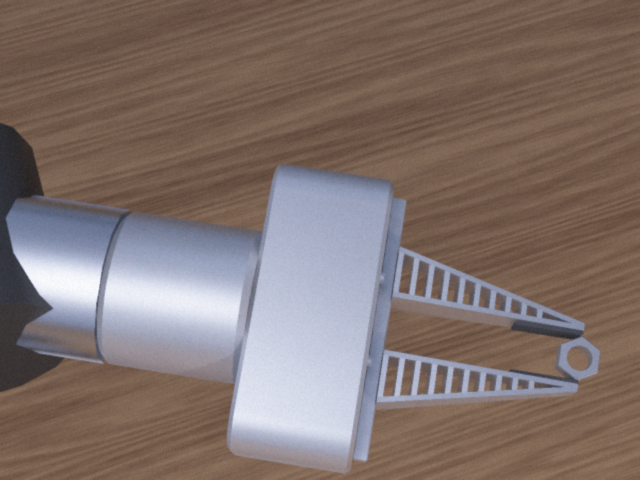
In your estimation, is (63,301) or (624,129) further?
(624,129)

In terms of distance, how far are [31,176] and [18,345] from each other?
74 mm

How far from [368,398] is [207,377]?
0.216 ft

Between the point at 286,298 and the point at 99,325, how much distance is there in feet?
0.245

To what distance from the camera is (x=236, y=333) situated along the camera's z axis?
441 millimetres

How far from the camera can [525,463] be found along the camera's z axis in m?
0.769

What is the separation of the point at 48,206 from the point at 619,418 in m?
0.473

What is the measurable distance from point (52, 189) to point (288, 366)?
1.579ft

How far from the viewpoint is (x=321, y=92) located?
36.04 inches

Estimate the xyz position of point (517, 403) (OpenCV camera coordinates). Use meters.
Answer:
(0.138, 0.114, 0.790)

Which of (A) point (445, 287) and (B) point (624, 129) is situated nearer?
(A) point (445, 287)

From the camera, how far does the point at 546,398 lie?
791 millimetres

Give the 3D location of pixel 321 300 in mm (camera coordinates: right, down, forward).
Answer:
(1, 24, 446)

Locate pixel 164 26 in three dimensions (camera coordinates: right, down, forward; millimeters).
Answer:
(-130, -178, 947)

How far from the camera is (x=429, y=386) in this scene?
1.478ft

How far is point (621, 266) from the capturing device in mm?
841

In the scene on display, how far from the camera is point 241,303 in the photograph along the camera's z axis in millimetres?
441

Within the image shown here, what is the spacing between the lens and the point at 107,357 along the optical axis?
45.9cm

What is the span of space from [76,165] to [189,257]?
0.461 meters

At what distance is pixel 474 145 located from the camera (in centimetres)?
89.1
